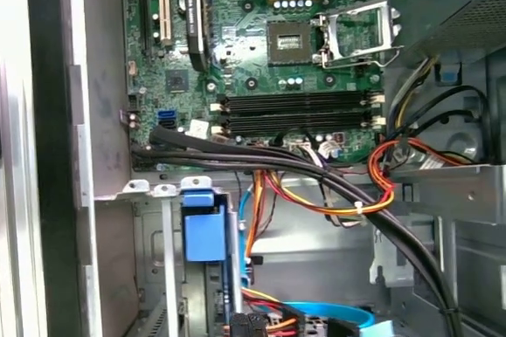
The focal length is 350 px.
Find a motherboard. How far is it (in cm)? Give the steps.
Location: (225, 67)
Endpoints: (128, 70), (381, 70)
Span in the image = 381 - 128 = 253 px
Real span: about 24.4 cm
Depth = focal length * real span / span in the image = 350 * 24.4 / 253 = 33.8 cm
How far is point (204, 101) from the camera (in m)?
0.334
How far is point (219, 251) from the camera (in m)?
0.195
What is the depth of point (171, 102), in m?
0.335
